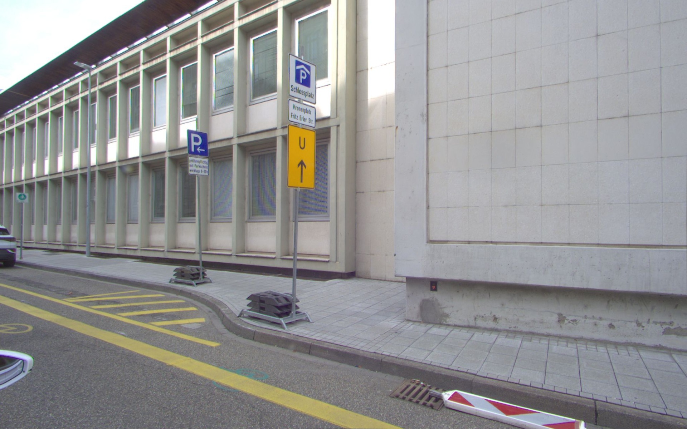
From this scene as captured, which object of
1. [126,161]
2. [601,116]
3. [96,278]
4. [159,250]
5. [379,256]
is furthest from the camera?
[126,161]

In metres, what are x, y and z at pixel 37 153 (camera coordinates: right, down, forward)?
(-19.41, -4.09, 22.23)

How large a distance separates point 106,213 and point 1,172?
52.2 ft

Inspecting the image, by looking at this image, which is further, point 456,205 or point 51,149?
point 51,149

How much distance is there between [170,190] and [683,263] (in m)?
14.4

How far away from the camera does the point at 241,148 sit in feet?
38.0

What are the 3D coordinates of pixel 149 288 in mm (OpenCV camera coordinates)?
(-5048, 1685, 9120)

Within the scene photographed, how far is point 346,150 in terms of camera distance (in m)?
9.16

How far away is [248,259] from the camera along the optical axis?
11.1 meters

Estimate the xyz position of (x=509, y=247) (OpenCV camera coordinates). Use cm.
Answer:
(225, 35, 477)

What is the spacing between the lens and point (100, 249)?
1649 centimetres

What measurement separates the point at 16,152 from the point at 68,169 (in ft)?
32.9

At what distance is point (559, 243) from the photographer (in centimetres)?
453

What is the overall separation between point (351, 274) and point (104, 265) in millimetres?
9250

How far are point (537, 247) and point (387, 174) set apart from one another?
16.0ft

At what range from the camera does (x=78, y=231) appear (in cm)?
1850

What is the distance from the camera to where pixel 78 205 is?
19168 millimetres

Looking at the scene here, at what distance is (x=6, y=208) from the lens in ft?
79.1

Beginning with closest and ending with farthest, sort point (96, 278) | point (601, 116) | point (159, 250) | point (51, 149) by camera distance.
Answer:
point (601, 116) < point (96, 278) < point (159, 250) < point (51, 149)

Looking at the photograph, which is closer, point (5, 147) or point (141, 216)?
point (141, 216)

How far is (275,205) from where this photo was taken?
11.1 metres

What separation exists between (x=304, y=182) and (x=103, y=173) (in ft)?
52.3

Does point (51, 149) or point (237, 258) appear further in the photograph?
point (51, 149)
